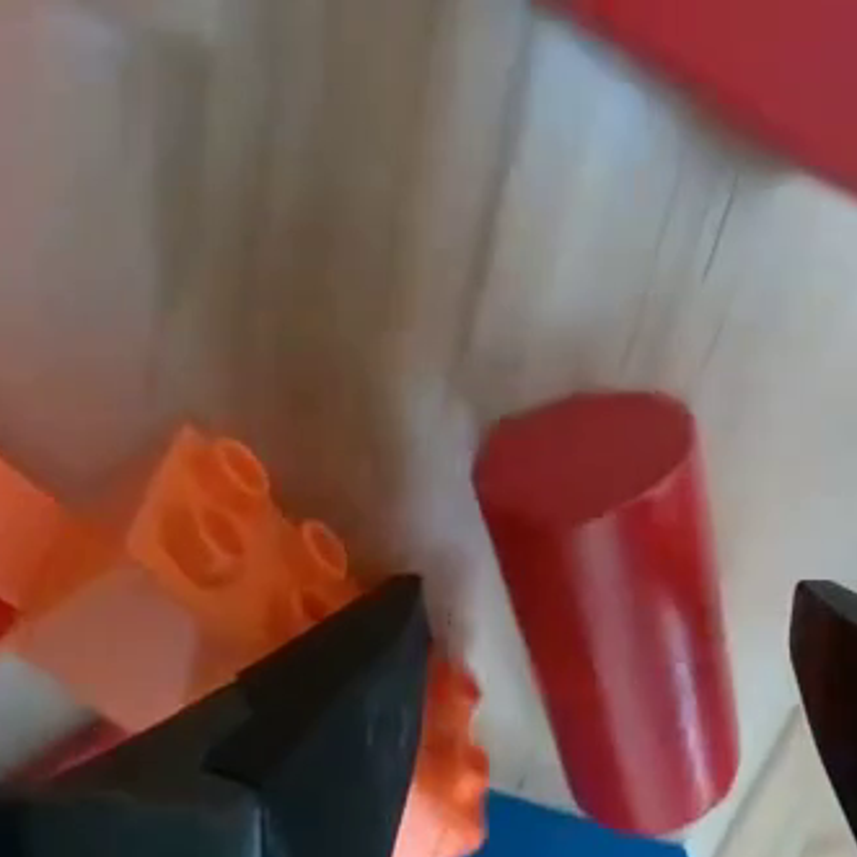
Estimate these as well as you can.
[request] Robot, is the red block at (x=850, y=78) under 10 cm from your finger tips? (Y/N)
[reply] Y.
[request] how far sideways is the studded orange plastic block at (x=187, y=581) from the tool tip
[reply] Left 0.048 m.
